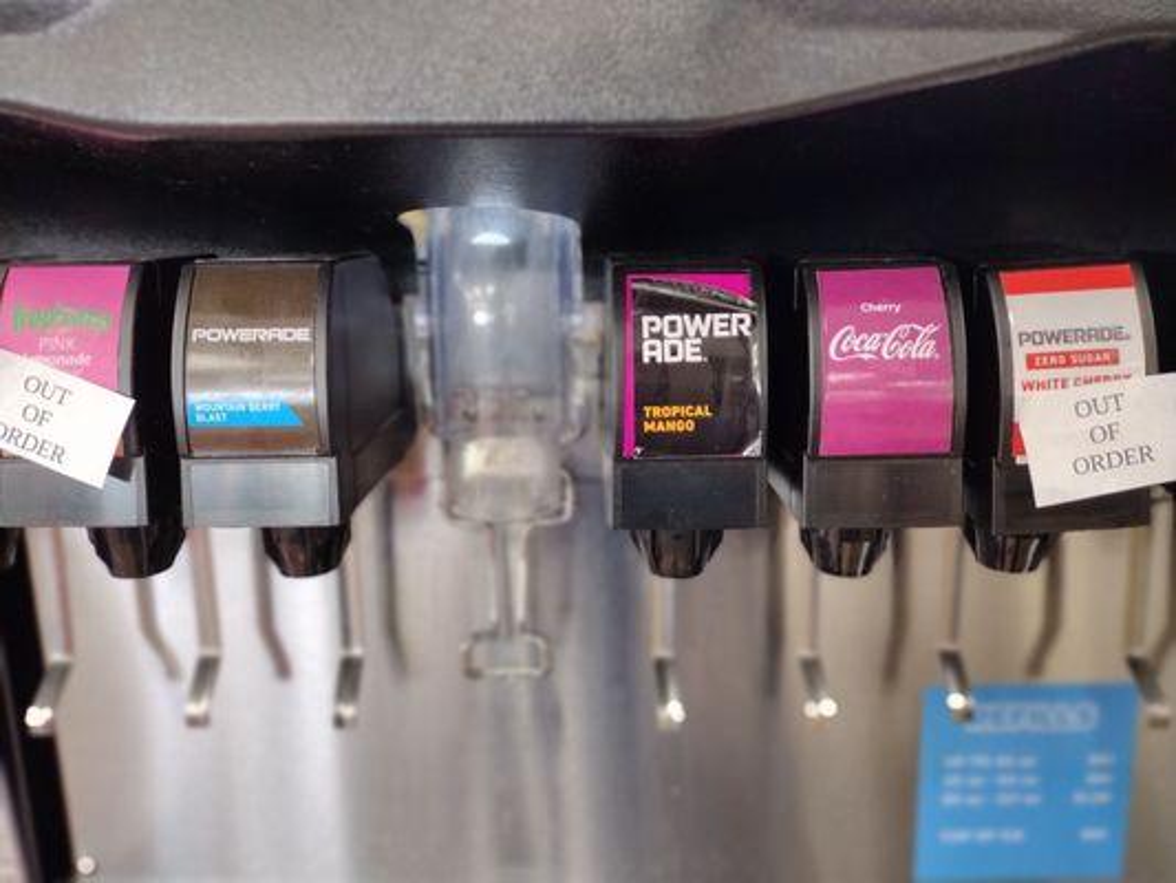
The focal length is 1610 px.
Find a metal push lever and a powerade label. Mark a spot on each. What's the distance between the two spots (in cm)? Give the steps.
Metal push lever: at (1139, 634), depth ≈ 80.1 cm
Powerade label: at (1071, 330), depth ≈ 60.9 cm
Difference across the image ≈ 16.6 cm
Depth difference = 80.1 - 60.9 = 19.2 cm
Straight-line distance = sqrt(difference across the image^2 + depth difference^2) = sqrt(16.6^2 + 19.2^2) = 25.4 cm
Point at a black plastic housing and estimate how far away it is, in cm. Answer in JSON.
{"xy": [338, 409], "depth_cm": 62.4}
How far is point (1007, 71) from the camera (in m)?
0.551
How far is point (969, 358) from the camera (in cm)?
62.7
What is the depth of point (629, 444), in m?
0.619
